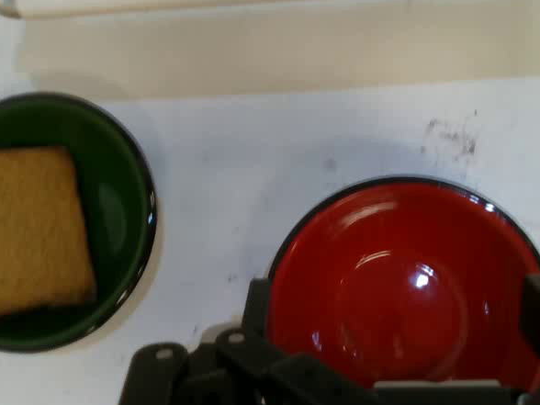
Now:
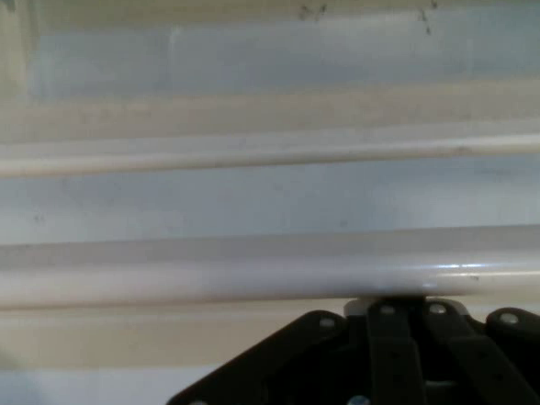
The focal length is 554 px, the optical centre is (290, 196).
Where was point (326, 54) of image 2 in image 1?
out of view
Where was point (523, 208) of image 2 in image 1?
out of view
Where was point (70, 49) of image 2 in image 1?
out of view
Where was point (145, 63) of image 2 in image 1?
out of view
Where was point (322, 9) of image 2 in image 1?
out of view
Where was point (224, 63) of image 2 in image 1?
out of view
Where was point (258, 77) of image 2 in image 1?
out of view
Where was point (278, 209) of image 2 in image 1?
out of view
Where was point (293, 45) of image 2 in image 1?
out of view
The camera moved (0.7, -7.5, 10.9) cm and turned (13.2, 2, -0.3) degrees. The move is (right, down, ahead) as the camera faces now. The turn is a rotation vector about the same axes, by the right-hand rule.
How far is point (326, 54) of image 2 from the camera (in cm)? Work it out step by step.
Match in image 1: out of view, so can't triangulate
Depth ≈ 33.7 cm
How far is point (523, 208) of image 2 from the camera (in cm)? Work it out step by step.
Match in image 1: out of view, so can't triangulate
Depth ≈ 31.4 cm
